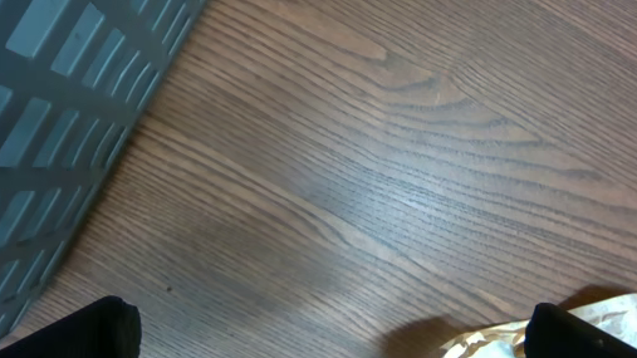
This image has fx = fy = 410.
<question>I wonder if point (147, 25) is further away from the camera than point (361, 112). Answer in JSON.</question>
<answer>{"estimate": false}</answer>
<question>Is the separation between point (563, 21) and the camera under 60 centimetres? Answer in JSON.</question>
<answer>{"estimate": true}</answer>
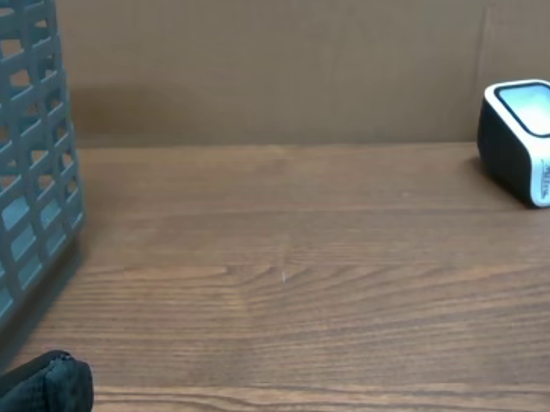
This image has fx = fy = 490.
<question>I wonder if point (187, 409) is further away from the camera than point (305, 12). Answer in JSON.</question>
<answer>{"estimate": false}</answer>
<question>Is the separation between point (502, 74) and the camera under 25 centimetres? Answer in JSON.</question>
<answer>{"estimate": false}</answer>
